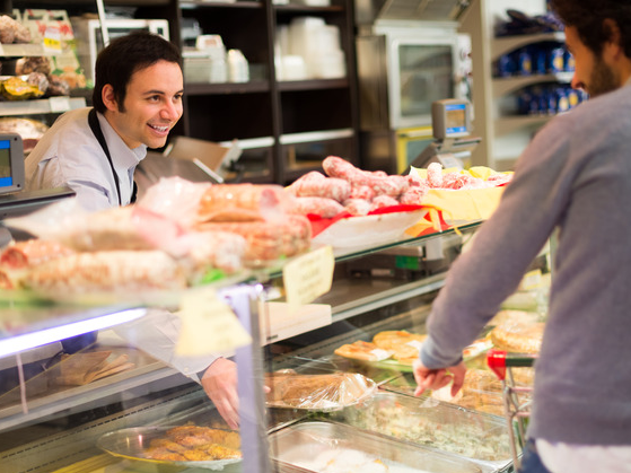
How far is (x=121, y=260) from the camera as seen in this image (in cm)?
118

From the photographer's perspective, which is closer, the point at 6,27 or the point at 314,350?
the point at 314,350

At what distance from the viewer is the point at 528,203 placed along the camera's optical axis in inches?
47.6

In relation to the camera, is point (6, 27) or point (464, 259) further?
point (6, 27)

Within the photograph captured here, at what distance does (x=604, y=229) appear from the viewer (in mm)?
1182

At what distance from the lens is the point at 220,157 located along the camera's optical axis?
4.66 m

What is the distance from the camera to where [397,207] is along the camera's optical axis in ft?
5.42

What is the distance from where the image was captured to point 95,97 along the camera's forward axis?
279 centimetres

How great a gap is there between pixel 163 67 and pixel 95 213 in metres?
1.54

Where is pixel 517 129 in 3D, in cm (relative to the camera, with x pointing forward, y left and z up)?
(771, -188, 100)

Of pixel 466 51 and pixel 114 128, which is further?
pixel 466 51

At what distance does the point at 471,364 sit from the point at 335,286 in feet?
1.68

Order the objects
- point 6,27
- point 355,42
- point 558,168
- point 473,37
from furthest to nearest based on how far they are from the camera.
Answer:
1. point 473,37
2. point 355,42
3. point 6,27
4. point 558,168

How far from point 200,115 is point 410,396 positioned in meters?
4.13

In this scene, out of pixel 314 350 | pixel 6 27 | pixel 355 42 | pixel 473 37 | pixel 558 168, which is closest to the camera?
pixel 558 168

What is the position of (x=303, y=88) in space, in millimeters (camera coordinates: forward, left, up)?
(5934, 87, 1049)

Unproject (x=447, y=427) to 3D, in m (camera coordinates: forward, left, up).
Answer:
(2.29, -0.36, -0.53)

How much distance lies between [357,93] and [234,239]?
5172 mm

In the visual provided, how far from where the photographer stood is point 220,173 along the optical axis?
4949 millimetres

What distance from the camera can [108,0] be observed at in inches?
191

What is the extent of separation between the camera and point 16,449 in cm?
181

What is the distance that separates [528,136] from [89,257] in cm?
719

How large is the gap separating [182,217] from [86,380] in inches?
24.1
